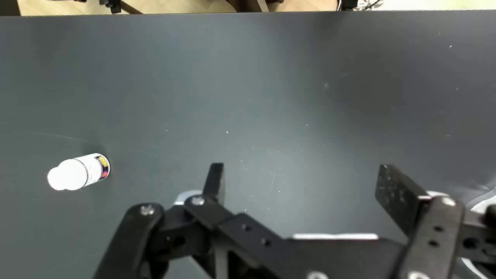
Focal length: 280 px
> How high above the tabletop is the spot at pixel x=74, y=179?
It's 8.1 centimetres up.
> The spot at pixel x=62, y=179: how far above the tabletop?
It's 9.0 centimetres up.
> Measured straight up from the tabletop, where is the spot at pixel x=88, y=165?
It's 4.6 centimetres up.
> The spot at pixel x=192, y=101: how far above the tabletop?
It's 0.0 centimetres up.
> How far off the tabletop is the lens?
The camera is at 51.3 centimetres.
